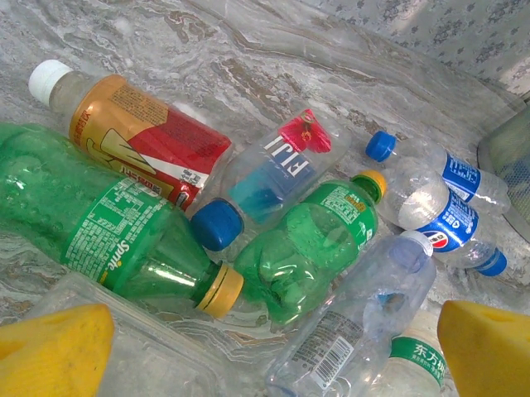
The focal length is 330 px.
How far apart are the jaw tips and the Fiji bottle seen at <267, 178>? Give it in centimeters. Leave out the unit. 14.2
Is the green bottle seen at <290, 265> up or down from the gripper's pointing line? down
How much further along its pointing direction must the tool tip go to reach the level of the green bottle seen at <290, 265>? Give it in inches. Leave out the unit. 3.8
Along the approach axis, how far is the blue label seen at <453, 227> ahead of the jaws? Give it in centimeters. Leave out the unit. 18.5
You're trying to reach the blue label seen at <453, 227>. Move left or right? right
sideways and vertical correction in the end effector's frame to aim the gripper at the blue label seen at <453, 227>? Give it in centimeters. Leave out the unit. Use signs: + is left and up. (-16.3, -7.7)
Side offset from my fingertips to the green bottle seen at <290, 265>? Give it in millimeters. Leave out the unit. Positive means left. -11
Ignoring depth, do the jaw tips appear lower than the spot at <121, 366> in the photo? no
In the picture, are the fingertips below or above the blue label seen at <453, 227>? below
